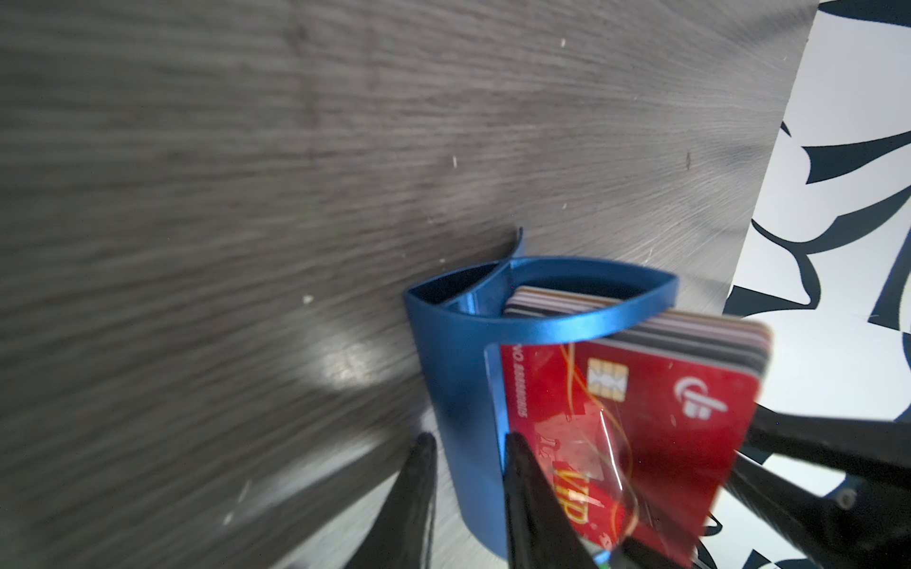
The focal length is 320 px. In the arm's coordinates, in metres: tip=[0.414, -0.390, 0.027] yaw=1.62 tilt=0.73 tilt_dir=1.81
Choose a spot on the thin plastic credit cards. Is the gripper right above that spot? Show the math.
Thin plastic credit cards: pixel (641, 418)
Going straight down, the gripper lands at: (459, 458)
Gap right in the picture ≈ 0.022 m
Gap up in the picture ≈ 0.026 m
Picture right, in the arm's axes = (cos(yaw), sin(yaw)) = (cos(1.62), sin(1.62)) = (-0.049, 0.999)
Picture up, in the arm's axes = (-sin(yaw), cos(yaw)) = (-0.999, -0.049)
Move = gap right × picture right + gap up × picture up = 0.022 × (-0.049, 0.999) + 0.026 × (-0.999, -0.049) = (-0.027, 0.021) m
New position = tip + move = (0.414, -0.390) + (-0.027, 0.021) = (0.387, -0.369) m
Distance to move = √((-0.027)² + 0.021²) = 0.034 m
Lined up (within 0.02 m)? 0.034 ≥ 0.02, so no
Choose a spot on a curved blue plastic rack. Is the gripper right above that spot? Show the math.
Curved blue plastic rack: pixel (458, 384)
Going straight down, the gripper lands at: (459, 458)
Gap right in the picture ≈ -0.004 m
Gap up in the picture ≈ 0.029 m
Picture right, in the arm's axes = (cos(yaw), sin(yaw)) = (cos(1.62), sin(1.62)) = (-0.049, 0.999)
Picture up, in the arm's axes = (-sin(yaw), cos(yaw)) = (-0.999, -0.049)
Move = gap right × picture right + gap up × picture up = -0.004 × (-0.049, 0.999) + 0.029 × (-0.999, -0.049) = (-0.029, -0.005) m
New position = tip + move = (0.414, -0.390) + (-0.029, -0.005) = (0.385, -0.395) m
Distance to move = √((-0.029)² + (-0.005)²) = 0.029 m
Lined up (within 0.02 m)? 0.029 ≥ 0.02, so no
